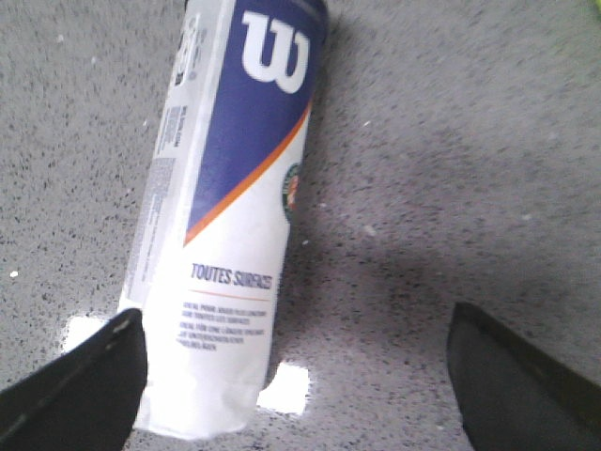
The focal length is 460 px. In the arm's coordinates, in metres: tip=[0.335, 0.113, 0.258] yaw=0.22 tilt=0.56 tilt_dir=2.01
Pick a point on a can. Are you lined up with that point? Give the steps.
Can: pixel (211, 237)
Where the gripper would land: (344, 319)
Offset right in the picture ≈ -0.051 m
Offset up in the picture ≈ 0.038 m
Picture right, in the arm's axes = (cos(yaw), sin(yaw)) = (cos(0.22), sin(0.22)) = (0.976, 0.218)
Picture up, in the arm's axes = (-sin(yaw), cos(yaw)) = (-0.218, 0.976)
Move = offset right × picture right + offset up × picture up = -0.051 × (0.976, 0.218) + 0.038 × (-0.218, 0.976) = (-0.058, 0.026) m
New position = tip + move = (0.335, 0.113) + (-0.058, 0.026) = (0.277, 0.139) m
Distance to move = √((-0.058)² + 0.026²) = 0.064 m
Lined up (within 0.02 m)? 0.064 ≥ 0.02, so no
